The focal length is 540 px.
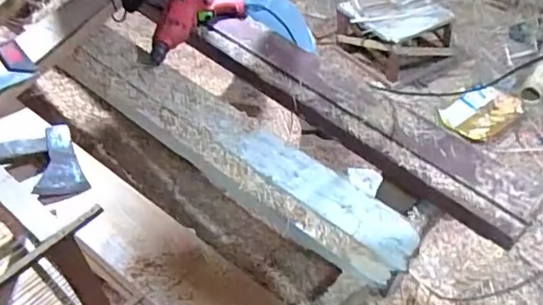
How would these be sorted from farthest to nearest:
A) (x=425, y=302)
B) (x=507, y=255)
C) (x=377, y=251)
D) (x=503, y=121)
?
(x=503, y=121)
(x=507, y=255)
(x=425, y=302)
(x=377, y=251)

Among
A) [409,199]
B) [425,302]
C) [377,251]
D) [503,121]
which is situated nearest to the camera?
[377,251]

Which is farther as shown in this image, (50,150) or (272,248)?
(272,248)

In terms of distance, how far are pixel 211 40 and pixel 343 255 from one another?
56.8 cm

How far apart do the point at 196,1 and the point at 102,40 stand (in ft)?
0.719

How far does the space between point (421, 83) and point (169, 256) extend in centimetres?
161.9

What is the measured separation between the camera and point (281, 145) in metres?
0.981

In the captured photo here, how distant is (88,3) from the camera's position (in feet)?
3.592

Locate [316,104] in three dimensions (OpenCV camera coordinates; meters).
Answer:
(0.087, -0.093, 1.036)

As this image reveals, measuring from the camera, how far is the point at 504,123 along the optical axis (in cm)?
192.0

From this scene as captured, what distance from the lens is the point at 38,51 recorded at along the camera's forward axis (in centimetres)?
111.8

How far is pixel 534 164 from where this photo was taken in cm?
179.4

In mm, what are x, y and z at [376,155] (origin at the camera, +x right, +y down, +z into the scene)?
(192, 6, 978)

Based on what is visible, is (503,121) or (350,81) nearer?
(350,81)

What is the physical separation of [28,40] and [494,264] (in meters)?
1.308

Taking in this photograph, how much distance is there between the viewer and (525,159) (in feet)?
5.938

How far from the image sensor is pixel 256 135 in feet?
3.216

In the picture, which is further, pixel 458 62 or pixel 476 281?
pixel 458 62

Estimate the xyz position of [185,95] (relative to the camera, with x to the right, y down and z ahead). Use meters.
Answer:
(-0.169, -0.112, 1.054)

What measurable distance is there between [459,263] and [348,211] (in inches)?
29.76

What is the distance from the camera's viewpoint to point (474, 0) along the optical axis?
2.431 m

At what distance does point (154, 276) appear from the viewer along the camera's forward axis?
29.18 inches

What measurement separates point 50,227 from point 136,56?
65.7 cm
